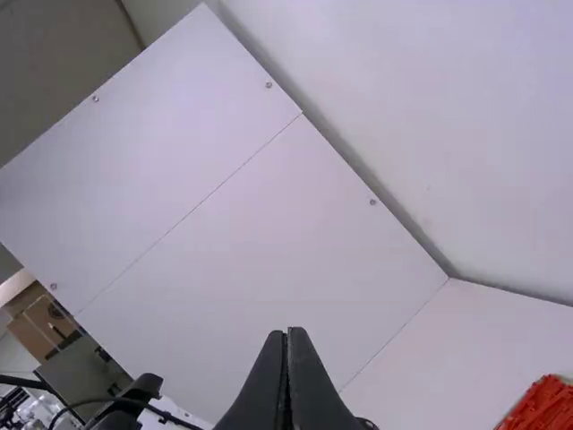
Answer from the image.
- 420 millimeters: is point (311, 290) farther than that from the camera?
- yes
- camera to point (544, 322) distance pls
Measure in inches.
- ~24.3 inches
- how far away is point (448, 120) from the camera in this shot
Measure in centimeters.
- ~57.6 centimeters
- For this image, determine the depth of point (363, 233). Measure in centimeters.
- ~93.1 centimeters
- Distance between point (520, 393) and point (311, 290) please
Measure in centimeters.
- ~48.1 centimeters
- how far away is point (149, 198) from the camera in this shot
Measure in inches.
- ~34.1 inches
